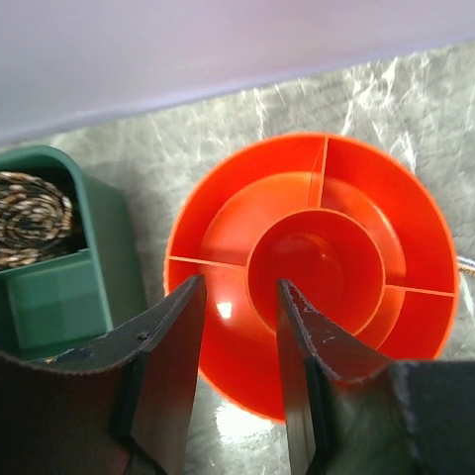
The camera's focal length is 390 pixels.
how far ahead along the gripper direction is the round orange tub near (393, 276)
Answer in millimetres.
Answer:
50 millimetres
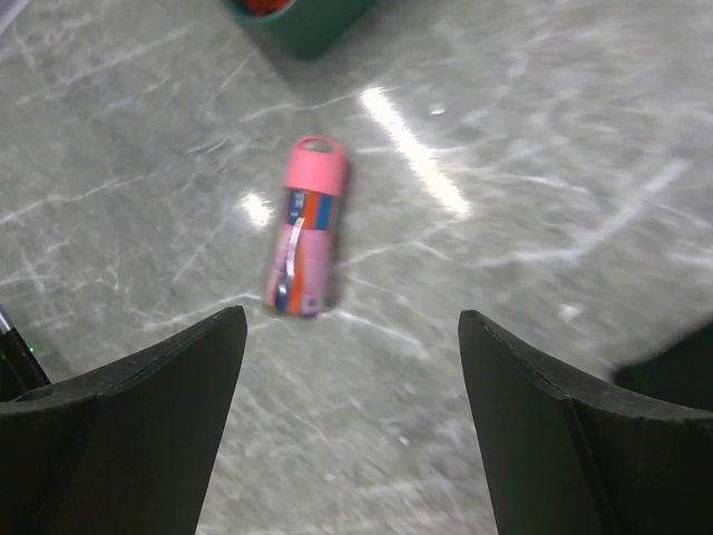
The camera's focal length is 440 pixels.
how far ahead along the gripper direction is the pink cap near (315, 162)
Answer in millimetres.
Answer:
172 millimetres
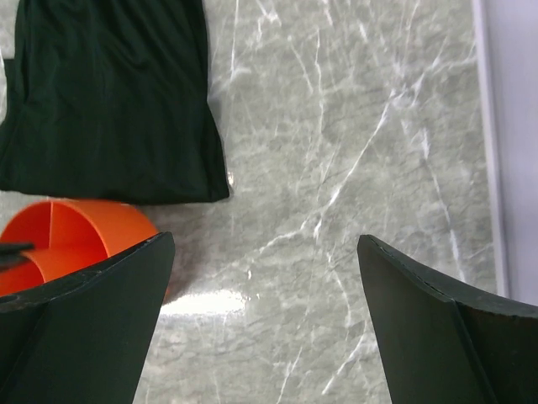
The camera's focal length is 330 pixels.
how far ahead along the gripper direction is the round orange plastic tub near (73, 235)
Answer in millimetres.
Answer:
99 millimetres
